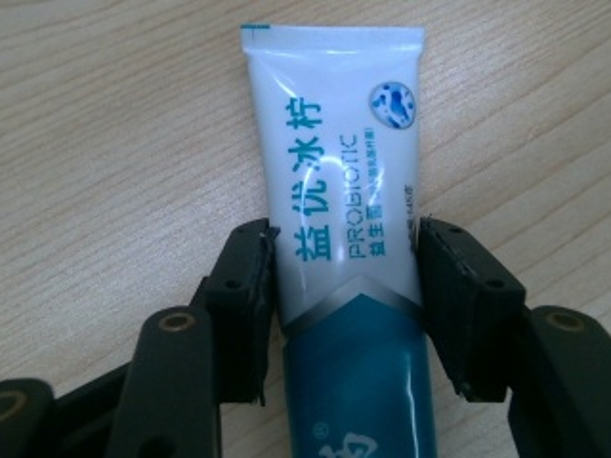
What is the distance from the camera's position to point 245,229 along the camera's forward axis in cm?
8.8

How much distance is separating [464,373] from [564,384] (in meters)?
0.021

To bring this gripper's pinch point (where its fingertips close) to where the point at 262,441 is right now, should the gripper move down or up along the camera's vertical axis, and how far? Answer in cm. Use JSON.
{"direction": "down", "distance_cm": 5.0}

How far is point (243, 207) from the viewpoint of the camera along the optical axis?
0.368 ft

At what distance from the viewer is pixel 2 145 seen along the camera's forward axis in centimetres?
11.3

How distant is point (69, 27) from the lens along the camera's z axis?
0.113 m

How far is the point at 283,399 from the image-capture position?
0.111 metres

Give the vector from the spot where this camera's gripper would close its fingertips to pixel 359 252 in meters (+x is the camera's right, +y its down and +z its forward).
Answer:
(0.001, -0.003, -0.033)

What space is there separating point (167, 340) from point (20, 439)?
0.069ft

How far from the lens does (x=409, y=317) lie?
8.1 cm

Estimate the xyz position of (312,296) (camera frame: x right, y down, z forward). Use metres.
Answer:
(0.001, 0.013, 0.080)

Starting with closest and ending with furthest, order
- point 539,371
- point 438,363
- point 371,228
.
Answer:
1. point 539,371
2. point 371,228
3. point 438,363

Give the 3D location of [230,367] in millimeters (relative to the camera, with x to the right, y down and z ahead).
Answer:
(-13, 24, 72)

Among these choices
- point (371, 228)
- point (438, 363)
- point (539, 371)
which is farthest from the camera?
point (438, 363)

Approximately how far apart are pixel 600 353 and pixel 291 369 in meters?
0.051

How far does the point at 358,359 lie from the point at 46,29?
11.9 centimetres

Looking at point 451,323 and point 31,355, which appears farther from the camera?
point 31,355

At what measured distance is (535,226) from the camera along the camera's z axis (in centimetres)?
11.1

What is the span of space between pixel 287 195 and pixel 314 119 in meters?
0.016

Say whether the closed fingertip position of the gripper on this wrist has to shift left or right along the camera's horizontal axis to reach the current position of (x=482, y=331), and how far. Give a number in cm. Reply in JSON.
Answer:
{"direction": "right", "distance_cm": 2.1}

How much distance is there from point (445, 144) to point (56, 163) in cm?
10.6

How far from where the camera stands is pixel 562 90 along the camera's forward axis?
0.112 metres

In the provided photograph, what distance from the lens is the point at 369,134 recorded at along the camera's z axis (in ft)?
0.273

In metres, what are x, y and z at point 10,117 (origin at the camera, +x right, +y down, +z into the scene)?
(-0.081, -0.031, 0.113)

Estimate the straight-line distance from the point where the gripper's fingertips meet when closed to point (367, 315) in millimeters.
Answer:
36

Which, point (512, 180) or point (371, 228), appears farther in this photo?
point (512, 180)

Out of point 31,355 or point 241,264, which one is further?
point 31,355
